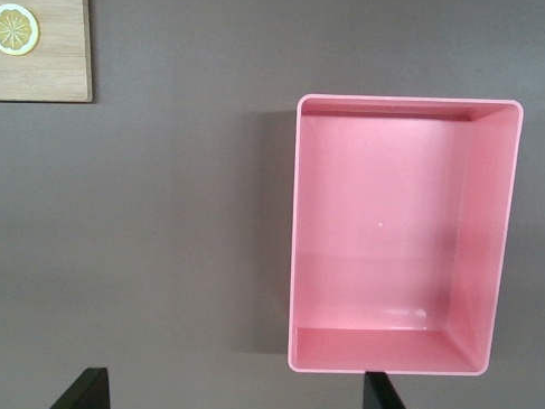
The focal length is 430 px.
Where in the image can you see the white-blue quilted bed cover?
I'd need a view that shows the white-blue quilted bed cover, and this one doesn't.

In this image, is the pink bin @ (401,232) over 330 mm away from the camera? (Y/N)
Y

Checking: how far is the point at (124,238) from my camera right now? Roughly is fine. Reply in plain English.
From where the picture was taken, the point at (124,238) is about 586 mm away.

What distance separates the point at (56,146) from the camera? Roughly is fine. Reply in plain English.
The point at (56,146) sits 566 mm from the camera.

